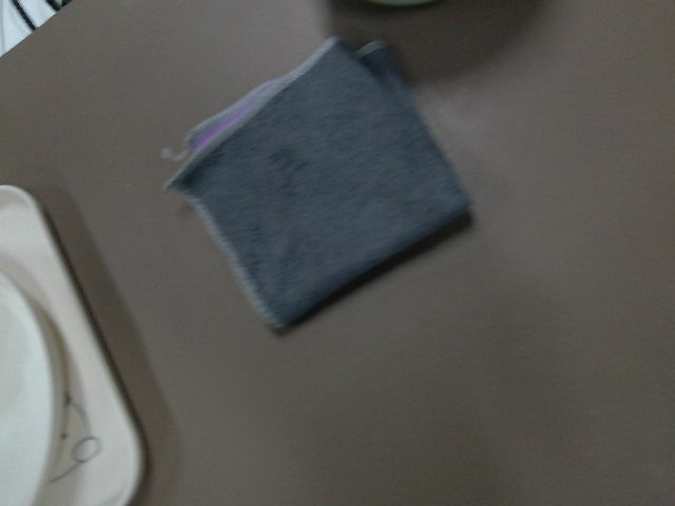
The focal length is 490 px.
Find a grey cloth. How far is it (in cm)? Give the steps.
Position in the image: (321, 178)
Opposite edges: (219, 241), (418, 113)
Size in pixels = sqrt((418 - 219)^2 + (241 - 113)^2) = 237 px
Real size: about 13.0 cm
Depth = focal length * real size / size in pixels = 490 * 13.0 / 237 = 26.9 cm
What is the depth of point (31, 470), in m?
0.28
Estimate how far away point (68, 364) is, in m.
0.29
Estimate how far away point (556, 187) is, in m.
0.24
